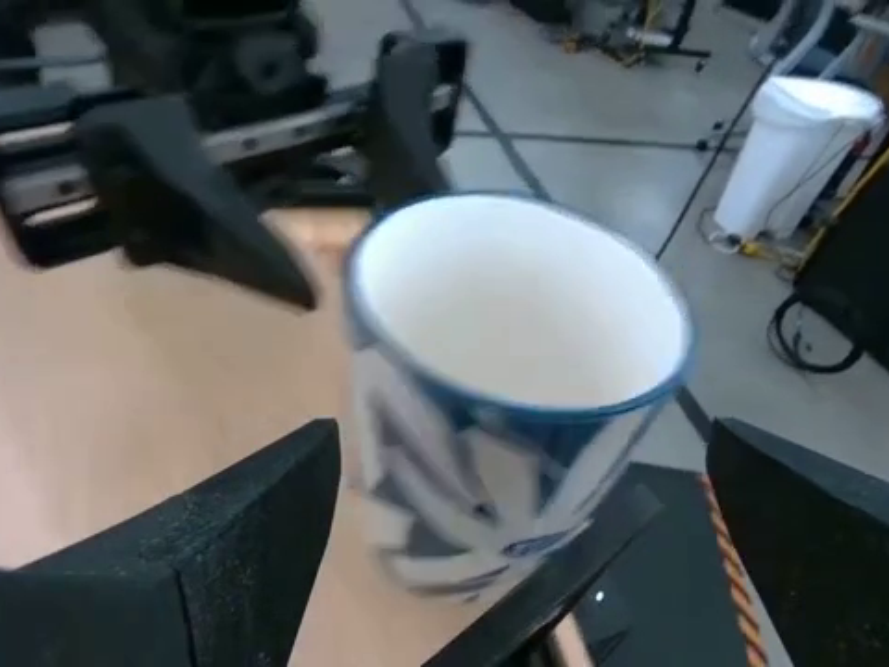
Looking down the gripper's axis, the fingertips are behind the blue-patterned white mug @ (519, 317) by 4.1 cm.
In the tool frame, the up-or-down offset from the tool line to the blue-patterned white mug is 1.0 cm up.
